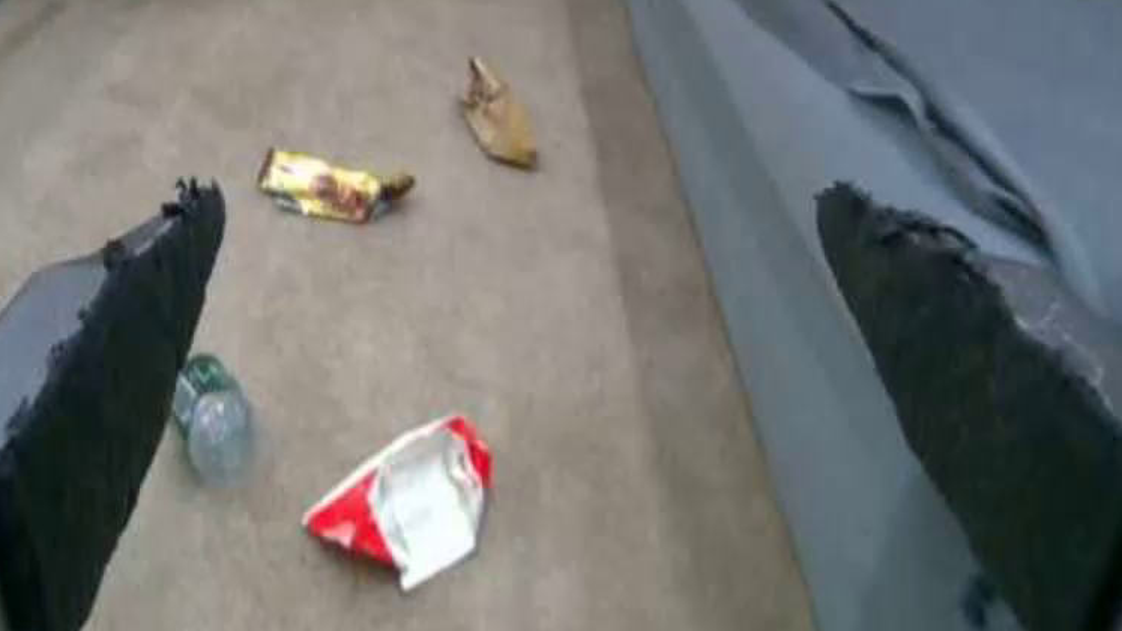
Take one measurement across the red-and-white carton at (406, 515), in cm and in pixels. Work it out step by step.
Actual span ≈ 13.8 cm
Edge pixels: (355, 552), (492, 454)
Span in pixels = √((492 − 355)² + (552 − 454)²) = 168 px
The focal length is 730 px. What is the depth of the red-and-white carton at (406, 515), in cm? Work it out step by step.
Distance from the camera = focal length × actual span ÷ span in pixels = 730 × 13.8 ÷ 168 = 60.0 cm
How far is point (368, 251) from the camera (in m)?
0.89
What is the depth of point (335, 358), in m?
0.76
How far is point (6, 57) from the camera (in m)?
1.18
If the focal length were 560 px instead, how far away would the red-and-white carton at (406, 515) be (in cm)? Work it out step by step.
Distance from the camera = focal length × actual span ÷ span in pixels = 560 × 13.8 ÷ 168 = 46.0 cm
